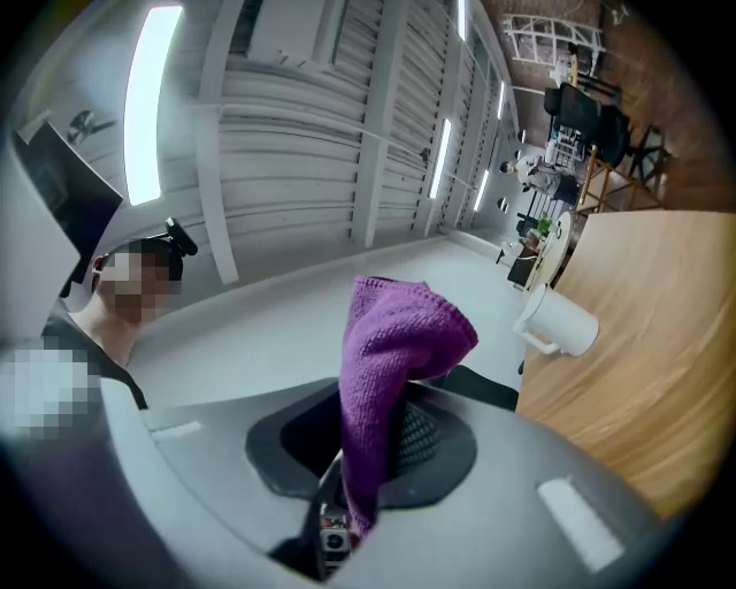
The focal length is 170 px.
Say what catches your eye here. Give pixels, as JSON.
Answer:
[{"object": "kettle", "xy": [560, 322]}]

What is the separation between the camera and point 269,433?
0.182ft
